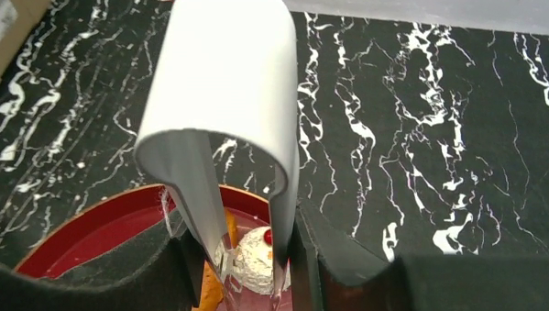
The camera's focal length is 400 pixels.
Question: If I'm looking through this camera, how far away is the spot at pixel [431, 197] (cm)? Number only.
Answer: 38.4

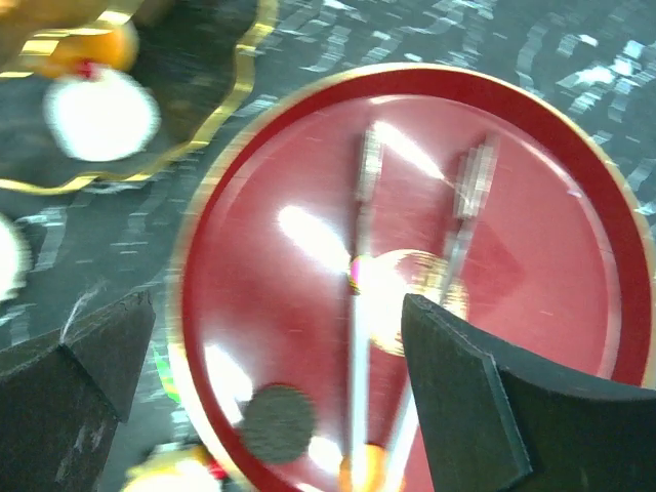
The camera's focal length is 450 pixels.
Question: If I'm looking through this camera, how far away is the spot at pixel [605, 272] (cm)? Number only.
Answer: 31.2

